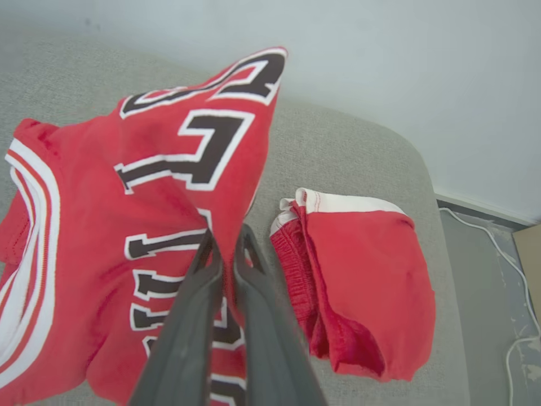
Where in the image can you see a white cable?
(529, 295)

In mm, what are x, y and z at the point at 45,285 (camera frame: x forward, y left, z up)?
(124, 112, -41)

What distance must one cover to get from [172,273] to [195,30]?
0.45 m

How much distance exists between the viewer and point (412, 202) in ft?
1.24

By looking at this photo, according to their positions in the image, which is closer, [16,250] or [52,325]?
[52,325]

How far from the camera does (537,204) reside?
82.4cm

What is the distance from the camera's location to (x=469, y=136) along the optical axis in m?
0.61

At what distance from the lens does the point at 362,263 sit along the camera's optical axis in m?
0.23

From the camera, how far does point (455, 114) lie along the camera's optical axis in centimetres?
56.0

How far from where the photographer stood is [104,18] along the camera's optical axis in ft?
1.34

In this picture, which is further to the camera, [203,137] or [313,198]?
[313,198]

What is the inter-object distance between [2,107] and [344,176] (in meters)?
0.36

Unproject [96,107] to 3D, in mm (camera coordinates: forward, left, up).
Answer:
(259, 175, 96)

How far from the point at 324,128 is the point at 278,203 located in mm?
146

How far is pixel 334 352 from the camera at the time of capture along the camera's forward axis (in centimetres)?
19.9

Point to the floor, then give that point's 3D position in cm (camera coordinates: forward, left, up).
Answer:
(487, 259), at (80.0, -58.1, -15.1)

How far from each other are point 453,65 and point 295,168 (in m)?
0.36

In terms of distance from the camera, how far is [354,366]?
0.20m

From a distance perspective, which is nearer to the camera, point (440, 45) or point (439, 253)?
point (439, 253)
